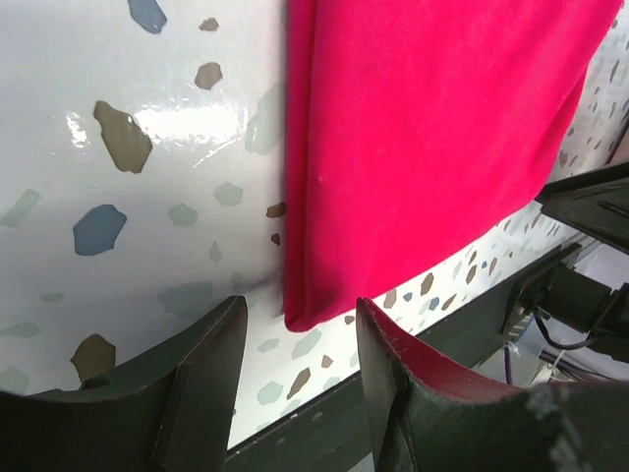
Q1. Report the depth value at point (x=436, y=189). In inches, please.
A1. 7.5 inches.

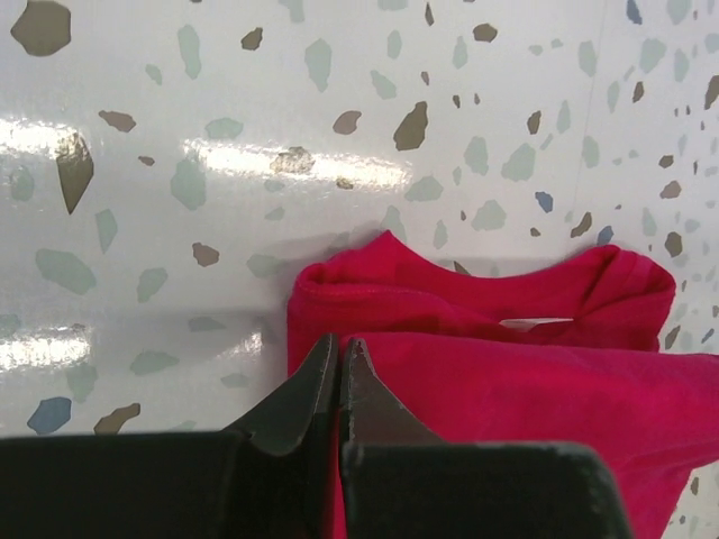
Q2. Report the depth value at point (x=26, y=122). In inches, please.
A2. 5.6 inches.

